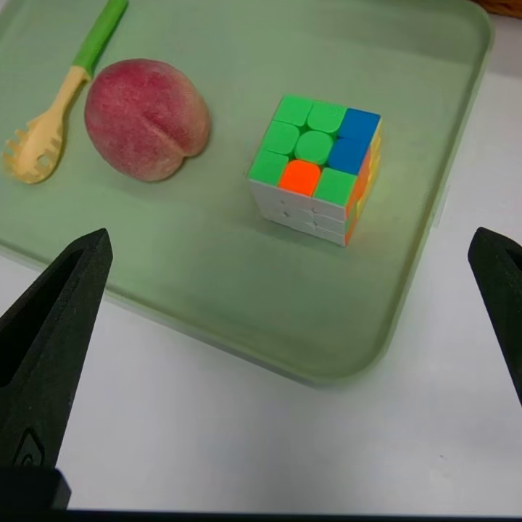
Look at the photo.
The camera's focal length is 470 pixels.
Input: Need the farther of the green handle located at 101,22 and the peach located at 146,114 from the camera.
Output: green handle
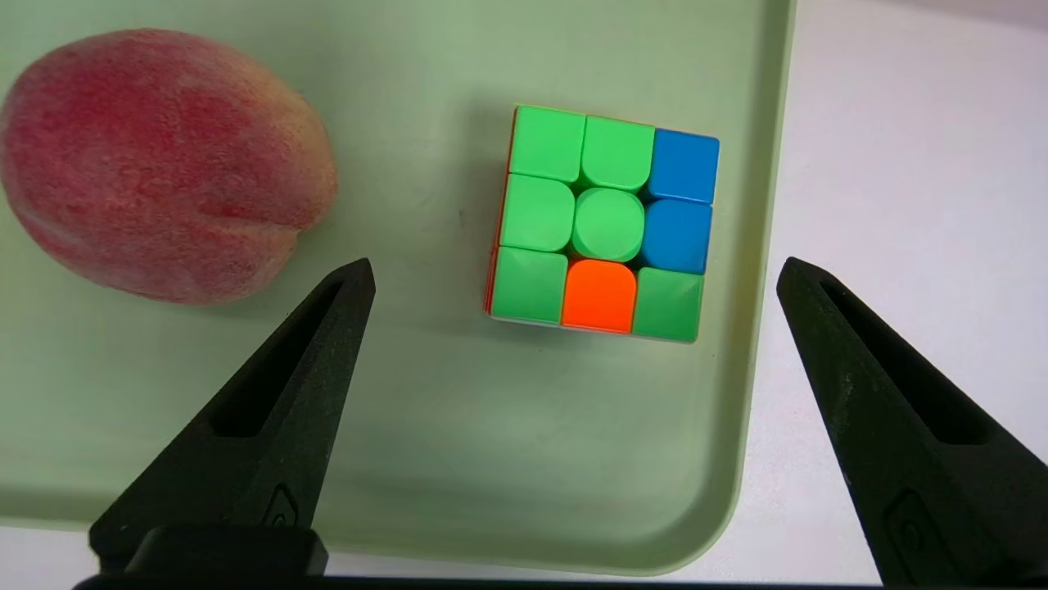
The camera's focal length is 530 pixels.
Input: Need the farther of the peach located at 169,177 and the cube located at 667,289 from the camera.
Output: cube
